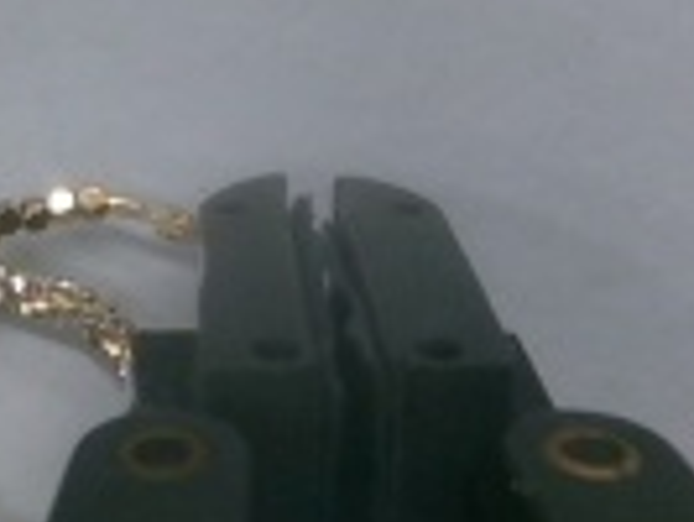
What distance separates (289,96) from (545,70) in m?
0.028

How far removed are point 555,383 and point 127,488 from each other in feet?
0.195

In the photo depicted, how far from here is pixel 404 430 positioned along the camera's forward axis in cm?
7.6

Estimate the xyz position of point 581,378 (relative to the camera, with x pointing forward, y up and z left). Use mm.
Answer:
(116, -11, -23)

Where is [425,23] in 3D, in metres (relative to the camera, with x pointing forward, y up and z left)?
(0.128, 0.027, -0.008)

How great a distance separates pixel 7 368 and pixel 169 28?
0.137 feet

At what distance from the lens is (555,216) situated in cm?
12.2

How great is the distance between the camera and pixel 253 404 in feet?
0.251

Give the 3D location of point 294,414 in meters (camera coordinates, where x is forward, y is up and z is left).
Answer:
(0.077, -0.010, 0.004)

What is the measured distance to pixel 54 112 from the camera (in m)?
0.120

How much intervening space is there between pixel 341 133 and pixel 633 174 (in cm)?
3.1

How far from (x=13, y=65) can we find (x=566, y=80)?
0.061 meters

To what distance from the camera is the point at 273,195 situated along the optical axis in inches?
4.33

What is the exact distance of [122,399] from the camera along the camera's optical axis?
0.111m

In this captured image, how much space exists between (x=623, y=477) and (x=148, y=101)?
0.071 m

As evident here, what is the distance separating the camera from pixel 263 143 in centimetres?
12.1

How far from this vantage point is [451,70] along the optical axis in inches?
4.98

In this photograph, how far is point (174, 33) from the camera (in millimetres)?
125
